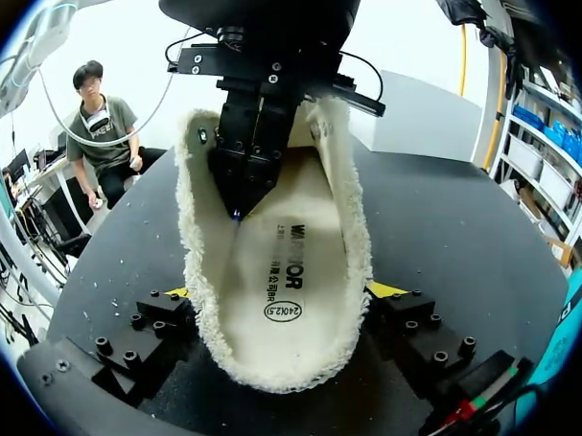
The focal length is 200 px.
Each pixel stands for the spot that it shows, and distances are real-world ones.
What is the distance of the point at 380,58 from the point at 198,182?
1.329 metres

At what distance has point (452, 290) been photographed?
0.363 ft

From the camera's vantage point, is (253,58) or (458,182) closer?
(253,58)

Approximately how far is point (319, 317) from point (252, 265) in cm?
4.8

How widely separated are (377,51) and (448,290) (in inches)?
52.40

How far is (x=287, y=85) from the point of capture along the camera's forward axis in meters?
0.090

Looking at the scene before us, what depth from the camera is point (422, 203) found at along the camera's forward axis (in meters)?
0.196

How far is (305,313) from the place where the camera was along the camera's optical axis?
0.277ft

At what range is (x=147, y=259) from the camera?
135 mm

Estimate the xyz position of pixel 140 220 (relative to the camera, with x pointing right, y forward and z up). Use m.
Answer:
(-0.161, 0.173, -0.004)

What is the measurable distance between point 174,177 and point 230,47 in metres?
0.214

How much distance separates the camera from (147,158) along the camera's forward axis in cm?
98.1

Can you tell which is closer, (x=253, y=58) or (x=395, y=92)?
(x=253, y=58)

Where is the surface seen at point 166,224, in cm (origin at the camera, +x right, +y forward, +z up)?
(-12.0, 16.9, -0.7)

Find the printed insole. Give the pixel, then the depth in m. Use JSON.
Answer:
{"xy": [288, 272], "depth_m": 0.106}

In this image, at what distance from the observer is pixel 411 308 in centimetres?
6.4

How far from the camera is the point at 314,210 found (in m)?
0.146

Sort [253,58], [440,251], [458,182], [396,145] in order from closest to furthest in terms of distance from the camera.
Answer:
1. [253,58]
2. [440,251]
3. [458,182]
4. [396,145]
